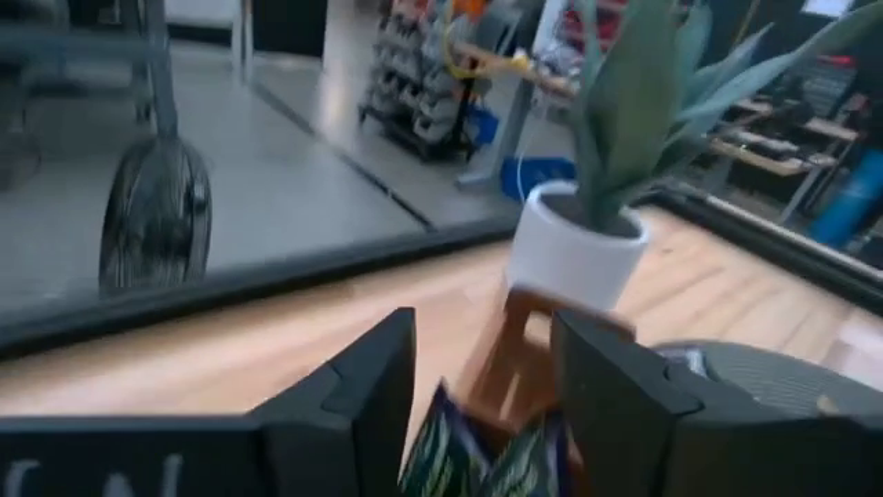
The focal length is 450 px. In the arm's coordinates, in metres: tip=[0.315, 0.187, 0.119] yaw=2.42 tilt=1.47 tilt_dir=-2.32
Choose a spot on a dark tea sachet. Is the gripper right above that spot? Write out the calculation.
Dark tea sachet: pixel (482, 449)
Where the gripper would land: below the image
Offset right in the image ≈ 0.018 m
Offset up in the image ≈ 0.017 m
Image right, in the arm's axes = (cos(yaw), sin(yaw)) = (cos(2.42), sin(2.42)) = (-0.751, 0.661)
Image up, in the arm's axes = (-sin(yaw), cos(yaw)) = (-0.661, -0.751)
Move = offset right × image right + offset up × image up = 0.018 × (-0.751, 0.661) + 0.017 × (-0.661, -0.751) = (-0.025, -0.001) m
New position = tip + move = (0.315, 0.187) + (-0.025, -0.001) = (0.290, 0.186) m
Length of the move = √((-0.025)² + (-0.001)²) = 0.025 m
Lined up (within 0.02 m)? 0.025 ≥ 0.02, so no
